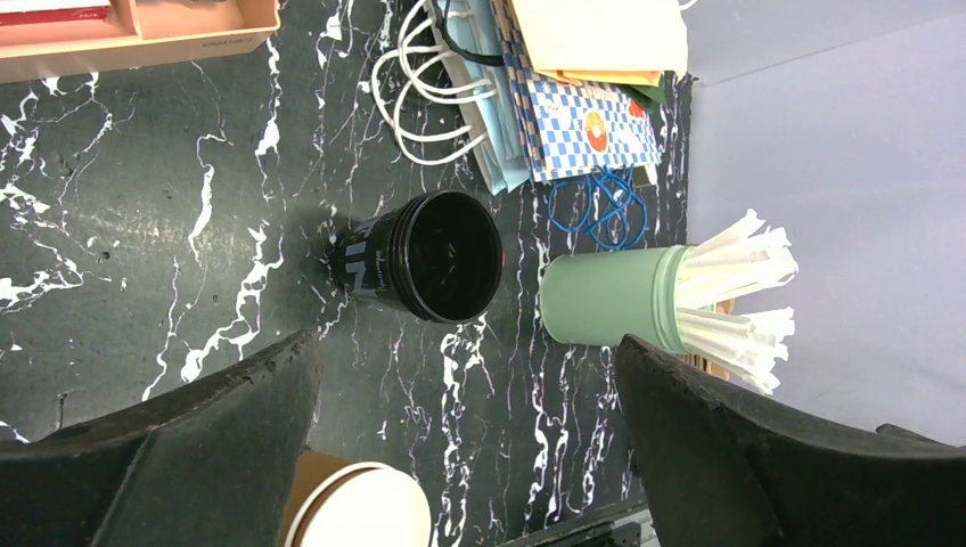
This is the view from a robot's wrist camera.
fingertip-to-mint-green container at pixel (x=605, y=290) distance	37.9 centimetres.
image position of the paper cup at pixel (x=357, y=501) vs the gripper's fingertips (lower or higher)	Lower.
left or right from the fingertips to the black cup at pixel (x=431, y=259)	Left.
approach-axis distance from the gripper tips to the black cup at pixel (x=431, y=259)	17.8 centimetres.
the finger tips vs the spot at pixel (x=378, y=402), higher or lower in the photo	Higher.
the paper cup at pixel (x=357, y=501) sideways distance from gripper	6.3 centimetres left.
